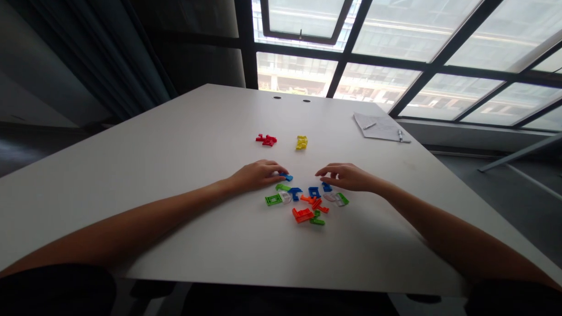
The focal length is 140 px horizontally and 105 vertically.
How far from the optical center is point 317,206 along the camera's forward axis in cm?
33.2

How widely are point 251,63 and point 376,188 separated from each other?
5.561 feet

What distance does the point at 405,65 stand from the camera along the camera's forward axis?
3.964 ft

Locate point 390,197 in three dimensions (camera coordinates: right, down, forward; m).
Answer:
(0.222, 0.106, 0.274)

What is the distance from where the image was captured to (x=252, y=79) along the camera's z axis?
1.44 meters

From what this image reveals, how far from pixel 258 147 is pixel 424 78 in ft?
6.16

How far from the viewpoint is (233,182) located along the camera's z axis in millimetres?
323

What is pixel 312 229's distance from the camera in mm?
296

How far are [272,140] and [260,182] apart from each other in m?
0.24

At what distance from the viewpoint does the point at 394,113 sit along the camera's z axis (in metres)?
1.61

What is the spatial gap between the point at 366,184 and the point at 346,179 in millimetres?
41

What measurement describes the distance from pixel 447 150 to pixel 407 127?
89.1 cm

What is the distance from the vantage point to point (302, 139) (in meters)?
0.54

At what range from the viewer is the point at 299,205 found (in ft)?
1.10

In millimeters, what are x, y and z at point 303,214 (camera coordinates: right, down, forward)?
(49, 164, 307)

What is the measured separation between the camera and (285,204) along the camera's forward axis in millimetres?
337

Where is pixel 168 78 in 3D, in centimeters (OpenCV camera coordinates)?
(-106.6, -101.1, 146.7)
